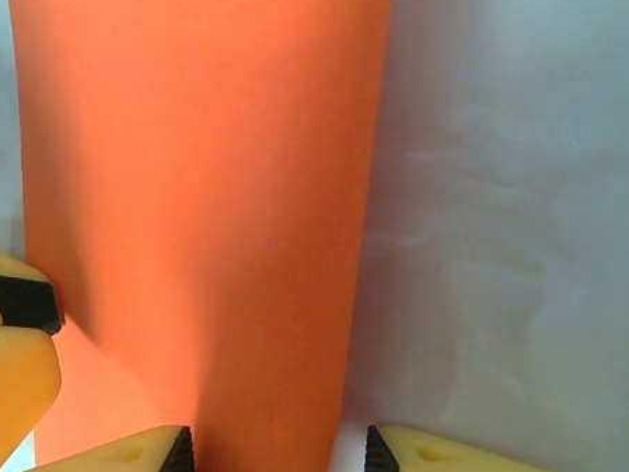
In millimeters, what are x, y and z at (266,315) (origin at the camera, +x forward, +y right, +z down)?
(93, -8, 13)

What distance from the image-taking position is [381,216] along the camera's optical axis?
0.085 meters

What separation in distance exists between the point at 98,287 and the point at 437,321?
0.074 metres

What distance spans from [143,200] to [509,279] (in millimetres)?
66

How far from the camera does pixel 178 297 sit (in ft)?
0.339

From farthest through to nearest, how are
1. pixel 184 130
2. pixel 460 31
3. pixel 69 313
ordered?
pixel 69 313 → pixel 184 130 → pixel 460 31

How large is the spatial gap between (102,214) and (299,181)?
4.9 cm

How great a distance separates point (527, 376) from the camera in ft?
0.260

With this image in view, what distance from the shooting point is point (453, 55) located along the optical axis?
0.075m

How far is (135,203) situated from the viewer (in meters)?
0.105

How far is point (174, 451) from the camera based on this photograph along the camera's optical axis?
8.4 cm

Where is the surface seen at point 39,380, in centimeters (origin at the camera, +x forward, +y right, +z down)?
(10.5, -5.4, 2.9)

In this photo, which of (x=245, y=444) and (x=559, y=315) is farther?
(x=245, y=444)

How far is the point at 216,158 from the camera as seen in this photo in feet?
0.301

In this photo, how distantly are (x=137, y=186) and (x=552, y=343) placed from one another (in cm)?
7.5

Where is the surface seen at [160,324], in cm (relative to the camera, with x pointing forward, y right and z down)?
(10.8, -3.1, 1.8)

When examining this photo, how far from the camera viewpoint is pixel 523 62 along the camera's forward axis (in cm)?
7.1

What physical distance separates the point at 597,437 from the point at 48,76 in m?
0.118

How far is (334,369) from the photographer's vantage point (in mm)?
93

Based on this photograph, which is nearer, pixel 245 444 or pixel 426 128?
pixel 426 128

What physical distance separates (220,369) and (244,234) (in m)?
0.027

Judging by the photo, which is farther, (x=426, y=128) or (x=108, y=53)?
(x=108, y=53)

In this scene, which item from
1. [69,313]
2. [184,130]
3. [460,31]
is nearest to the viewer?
[460,31]
